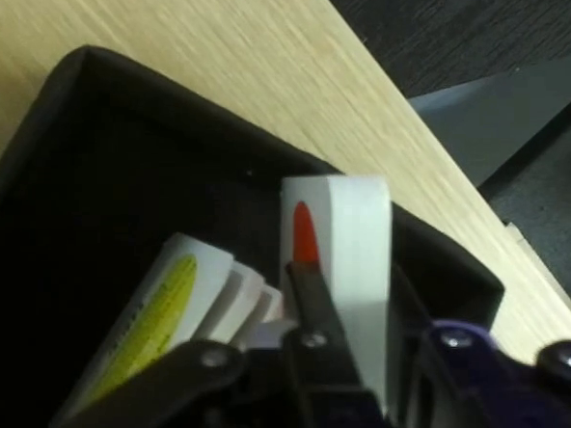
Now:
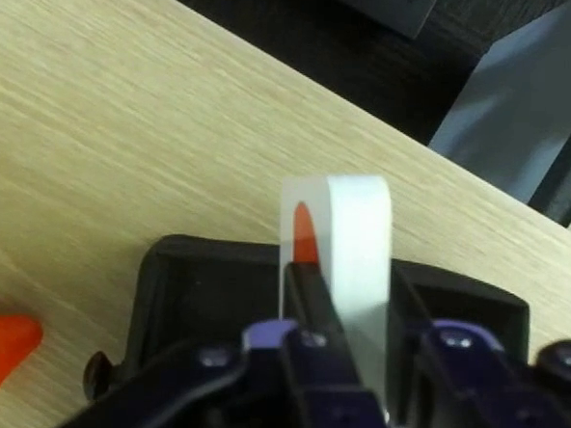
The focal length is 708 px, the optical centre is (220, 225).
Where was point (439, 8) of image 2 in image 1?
hidden
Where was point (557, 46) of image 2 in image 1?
[475, 110]
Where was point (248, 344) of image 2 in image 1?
on the gripper
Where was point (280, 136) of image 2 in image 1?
[243, 16]
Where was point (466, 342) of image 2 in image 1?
on the gripper
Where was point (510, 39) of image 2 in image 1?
[423, 99]
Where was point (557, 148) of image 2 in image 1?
hidden
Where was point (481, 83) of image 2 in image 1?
hidden
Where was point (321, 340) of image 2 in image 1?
on the gripper
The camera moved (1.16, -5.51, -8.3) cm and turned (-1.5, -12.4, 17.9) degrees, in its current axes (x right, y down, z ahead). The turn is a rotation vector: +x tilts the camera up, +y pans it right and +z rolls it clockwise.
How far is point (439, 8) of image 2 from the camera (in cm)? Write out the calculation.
Same point in image 1: hidden, so can't triangulate
Depth by eye ~ 116.4 cm
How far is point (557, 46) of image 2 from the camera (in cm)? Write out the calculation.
Same point in image 1: (475, 110)
Lens distortion: small
Without the rotation = (475, 110) rotated by (1.5, 12.4, -17.9) degrees = (607, -28)
Parallax in y = -28 - 46 = -74 px
Pixels from centre = -28 - 225 = -253 px
Depth = (focal length * move down - pixels from centre * move ahead) / parallax = (708 * (-5.51) - (-253) * (-8.3)) / (-74) = (-3901.08 - 2099.9) / (-74) = -6000.98 / (-74) = 81.1 cm
